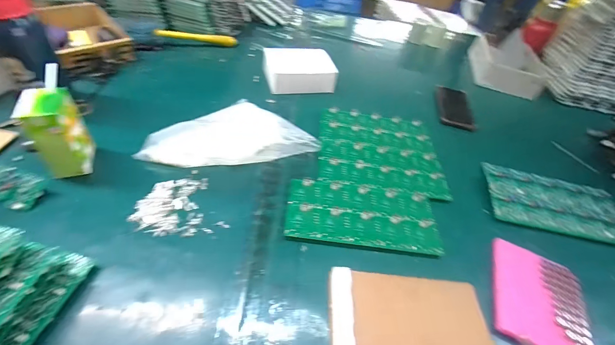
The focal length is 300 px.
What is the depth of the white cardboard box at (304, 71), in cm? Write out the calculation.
Edge pixels: (263, 71), (338, 71)
Actual span ≈ 17.2 cm
Span in the image = 338 - 263 = 75 px
Distance from the camera = focal length × actual span / span in the image = 300 × 17.2 / 75 = 68.8 cm
